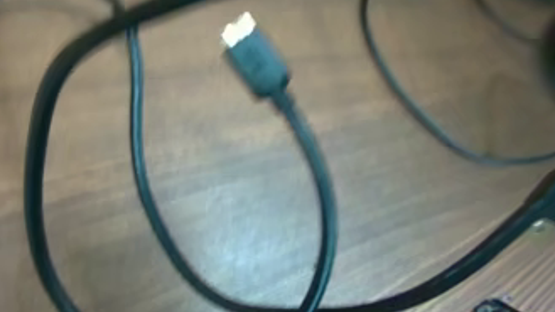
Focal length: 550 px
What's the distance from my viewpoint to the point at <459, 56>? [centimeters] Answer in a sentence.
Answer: In this image, the depth of the point at <459, 56> is roughly 57.5 cm.
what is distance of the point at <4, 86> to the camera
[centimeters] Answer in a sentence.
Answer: Relative to the camera, the point at <4, 86> sits at a depth of 24.9 cm.
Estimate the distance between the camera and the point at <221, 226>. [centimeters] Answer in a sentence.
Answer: The camera's distance to the point at <221, 226> comes out to 31.0 cm.
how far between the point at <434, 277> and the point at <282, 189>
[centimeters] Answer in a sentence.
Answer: The Euclidean distance from the point at <434, 277> to the point at <282, 189> measures 15.3 cm.
